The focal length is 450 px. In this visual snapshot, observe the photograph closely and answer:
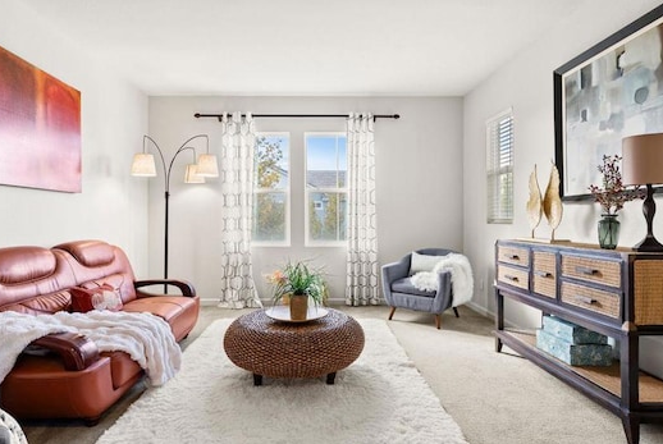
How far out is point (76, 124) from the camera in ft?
13.2

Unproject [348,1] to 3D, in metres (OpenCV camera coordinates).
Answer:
(0.13, -1.66, 3.37)

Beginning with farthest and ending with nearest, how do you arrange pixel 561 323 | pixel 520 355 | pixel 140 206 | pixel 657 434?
pixel 140 206 > pixel 520 355 > pixel 561 323 > pixel 657 434

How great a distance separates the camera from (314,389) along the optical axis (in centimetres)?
288

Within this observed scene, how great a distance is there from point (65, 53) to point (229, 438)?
3.63m

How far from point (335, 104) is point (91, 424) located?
462 centimetres

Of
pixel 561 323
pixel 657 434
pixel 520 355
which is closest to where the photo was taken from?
pixel 657 434

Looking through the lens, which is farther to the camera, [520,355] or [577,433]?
[520,355]

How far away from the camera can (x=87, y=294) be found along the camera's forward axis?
333cm

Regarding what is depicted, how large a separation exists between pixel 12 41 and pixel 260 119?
3.02m

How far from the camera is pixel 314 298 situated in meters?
3.25

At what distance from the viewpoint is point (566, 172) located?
12.1ft

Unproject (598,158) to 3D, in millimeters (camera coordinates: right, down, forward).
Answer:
(1911, -460, 3280)

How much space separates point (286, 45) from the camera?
4190 mm

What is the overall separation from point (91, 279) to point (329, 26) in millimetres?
2958

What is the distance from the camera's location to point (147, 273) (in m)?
5.84

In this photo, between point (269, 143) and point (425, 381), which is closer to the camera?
point (425, 381)

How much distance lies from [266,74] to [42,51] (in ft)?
7.23

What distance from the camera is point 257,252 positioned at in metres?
5.88

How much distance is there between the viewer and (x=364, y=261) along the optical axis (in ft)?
19.0

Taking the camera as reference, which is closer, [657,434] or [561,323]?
[657,434]

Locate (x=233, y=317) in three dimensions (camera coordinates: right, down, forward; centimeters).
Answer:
(-112, 109, 503)

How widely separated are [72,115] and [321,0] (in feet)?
8.11
